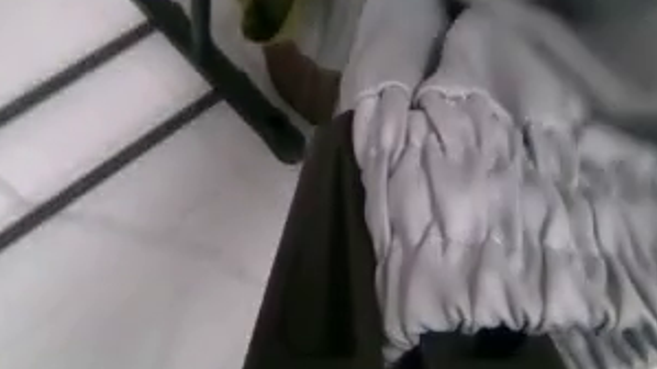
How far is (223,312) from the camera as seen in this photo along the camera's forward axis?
33.92 inches

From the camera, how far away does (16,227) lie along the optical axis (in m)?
0.864

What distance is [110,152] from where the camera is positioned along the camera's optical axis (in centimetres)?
92.0

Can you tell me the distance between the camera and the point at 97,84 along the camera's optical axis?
954mm

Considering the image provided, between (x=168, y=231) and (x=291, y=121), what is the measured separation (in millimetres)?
222

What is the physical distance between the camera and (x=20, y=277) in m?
0.843

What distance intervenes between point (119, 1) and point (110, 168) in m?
0.267

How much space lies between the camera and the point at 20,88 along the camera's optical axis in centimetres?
93.6

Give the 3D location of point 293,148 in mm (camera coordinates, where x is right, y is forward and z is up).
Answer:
(-43, 933, 48)

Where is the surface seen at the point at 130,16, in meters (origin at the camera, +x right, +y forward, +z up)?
(-0.281, 1.005, 0.242)

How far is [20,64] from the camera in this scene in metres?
0.950

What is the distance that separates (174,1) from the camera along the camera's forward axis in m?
1.021

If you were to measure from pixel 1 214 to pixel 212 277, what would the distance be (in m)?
0.273

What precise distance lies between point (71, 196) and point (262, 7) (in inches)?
16.42

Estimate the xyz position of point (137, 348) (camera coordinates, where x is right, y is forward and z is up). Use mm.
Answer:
(-221, 831, -191)

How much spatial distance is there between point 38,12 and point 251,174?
0.390 m

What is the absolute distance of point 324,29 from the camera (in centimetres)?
74.7

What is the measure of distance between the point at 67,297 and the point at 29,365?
3.36 inches
